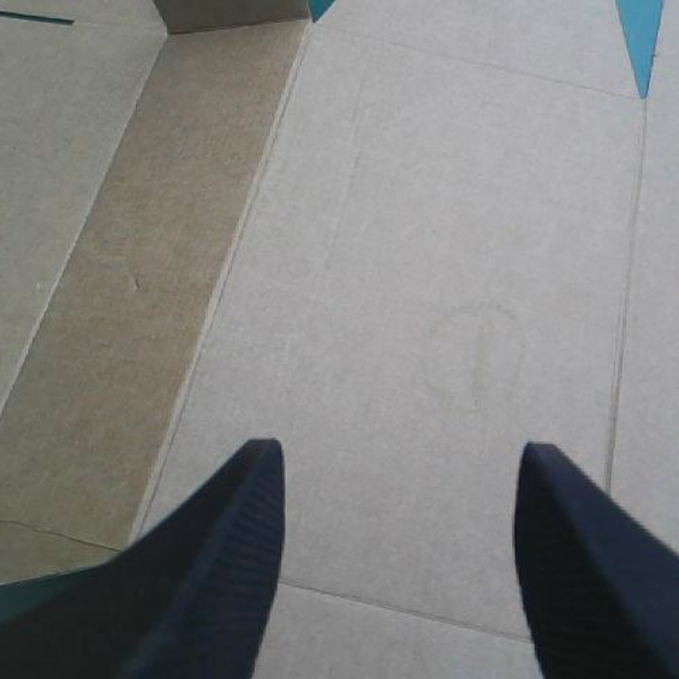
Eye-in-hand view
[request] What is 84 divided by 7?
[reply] 12
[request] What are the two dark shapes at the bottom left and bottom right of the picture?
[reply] Your gripper's fingers
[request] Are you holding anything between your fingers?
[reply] No, nothing
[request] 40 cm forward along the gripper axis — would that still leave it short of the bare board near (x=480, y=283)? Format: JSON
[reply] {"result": false}
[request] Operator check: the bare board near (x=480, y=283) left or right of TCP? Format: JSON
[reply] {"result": "right"}
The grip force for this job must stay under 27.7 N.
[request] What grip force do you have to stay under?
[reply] You have to stay under 27.7 N.
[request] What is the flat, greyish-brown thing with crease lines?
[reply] Unfolded cardboard
